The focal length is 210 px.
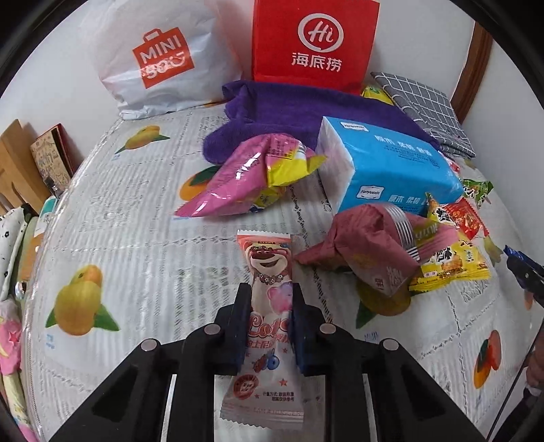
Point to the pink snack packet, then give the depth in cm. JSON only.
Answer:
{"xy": [267, 312], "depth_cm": 9.5}

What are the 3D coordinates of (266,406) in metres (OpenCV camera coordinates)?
(0.000, 0.065, 0.060)

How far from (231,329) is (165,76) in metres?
0.366

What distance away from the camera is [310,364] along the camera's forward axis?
0.200 feet

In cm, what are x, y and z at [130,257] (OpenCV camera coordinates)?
(-10.9, 1.7, 13.9)

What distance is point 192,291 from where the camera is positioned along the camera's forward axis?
0.427 feet

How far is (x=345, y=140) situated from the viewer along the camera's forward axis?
0.148 meters

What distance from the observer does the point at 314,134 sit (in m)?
0.197

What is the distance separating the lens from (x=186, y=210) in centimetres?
13.5

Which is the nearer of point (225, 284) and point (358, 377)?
point (358, 377)

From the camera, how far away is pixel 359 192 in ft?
0.489

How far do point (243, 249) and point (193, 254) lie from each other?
0.133ft

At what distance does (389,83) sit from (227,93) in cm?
38.1

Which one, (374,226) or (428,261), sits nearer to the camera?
(374,226)

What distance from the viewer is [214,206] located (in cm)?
13.2

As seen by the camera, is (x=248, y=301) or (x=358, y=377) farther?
(x=248, y=301)

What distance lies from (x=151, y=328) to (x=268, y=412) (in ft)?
0.305

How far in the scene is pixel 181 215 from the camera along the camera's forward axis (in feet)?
0.445
